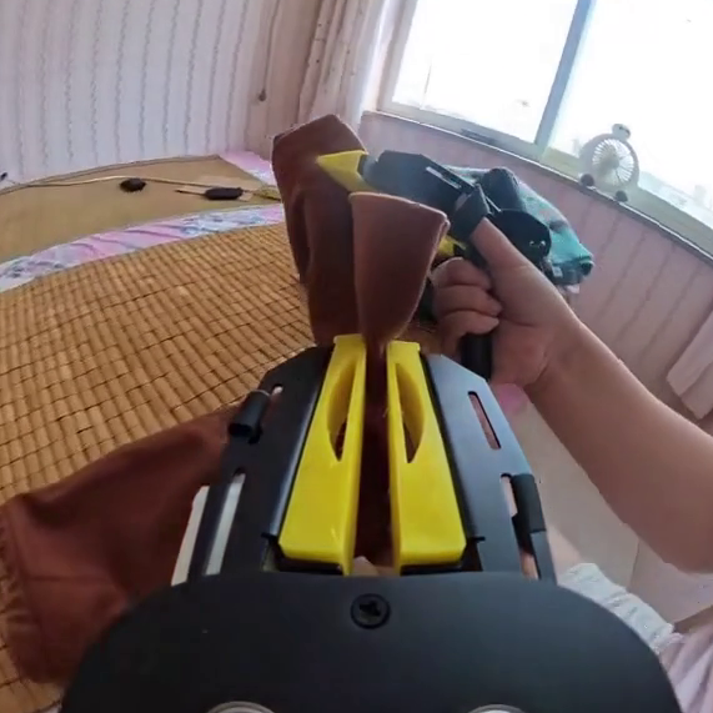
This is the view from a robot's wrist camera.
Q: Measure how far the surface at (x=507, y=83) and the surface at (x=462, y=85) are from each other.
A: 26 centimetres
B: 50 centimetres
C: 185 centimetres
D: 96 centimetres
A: A: 26 centimetres
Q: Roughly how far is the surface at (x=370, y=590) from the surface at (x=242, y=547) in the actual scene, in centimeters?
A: 3 centimetres
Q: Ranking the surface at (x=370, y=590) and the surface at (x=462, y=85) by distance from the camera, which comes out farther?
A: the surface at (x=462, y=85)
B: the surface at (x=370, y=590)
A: A: the surface at (x=462, y=85)
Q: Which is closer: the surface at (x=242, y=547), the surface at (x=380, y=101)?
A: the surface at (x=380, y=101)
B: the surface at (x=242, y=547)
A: B: the surface at (x=242, y=547)
